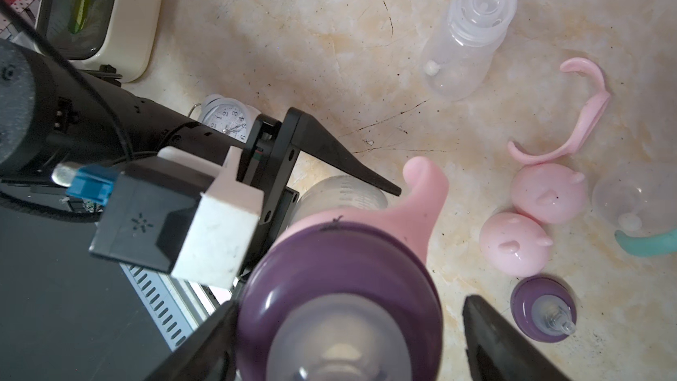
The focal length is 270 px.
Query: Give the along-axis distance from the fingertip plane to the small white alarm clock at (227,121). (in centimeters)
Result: 28 centimeters.
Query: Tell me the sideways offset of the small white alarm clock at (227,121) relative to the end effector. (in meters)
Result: 0.16 meters left.
